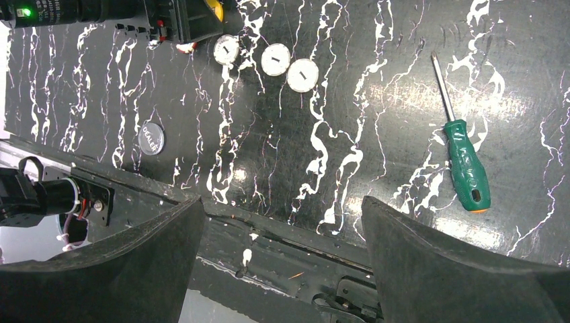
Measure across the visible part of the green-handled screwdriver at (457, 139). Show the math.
Real span ≈ 16.1 cm
Edge pixels: (432, 53), (479, 212)
Span in pixels = √((479 − 432)² + (212 − 53)²) = 166 px
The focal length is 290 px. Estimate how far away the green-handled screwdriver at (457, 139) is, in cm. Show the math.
Distance = focal length × real span ÷ span in pixels = 290 × 16.1 ÷ 166 = 28.1 cm
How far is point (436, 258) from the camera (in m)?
0.075
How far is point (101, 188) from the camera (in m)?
0.511
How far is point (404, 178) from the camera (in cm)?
30.9
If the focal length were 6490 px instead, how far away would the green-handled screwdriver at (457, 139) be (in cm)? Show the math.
Distance = focal length × real span ÷ span in pixels = 6490 × 16.1 ÷ 166 = 629.5 cm
